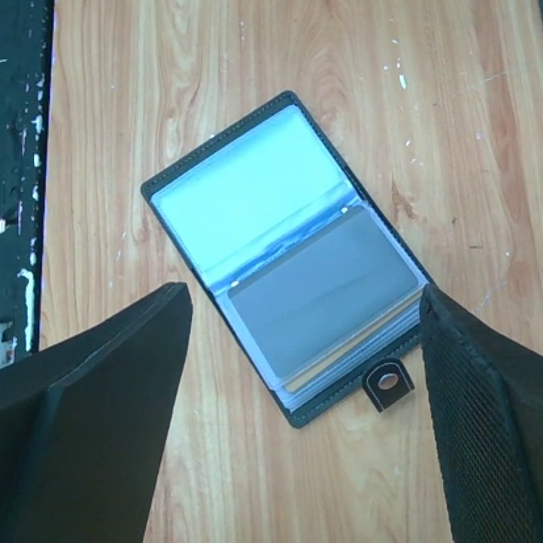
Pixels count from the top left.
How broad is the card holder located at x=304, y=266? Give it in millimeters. about 99 millimeters
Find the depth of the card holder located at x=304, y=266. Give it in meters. about 0.293 meters
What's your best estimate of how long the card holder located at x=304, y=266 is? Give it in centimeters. about 15.1 centimeters
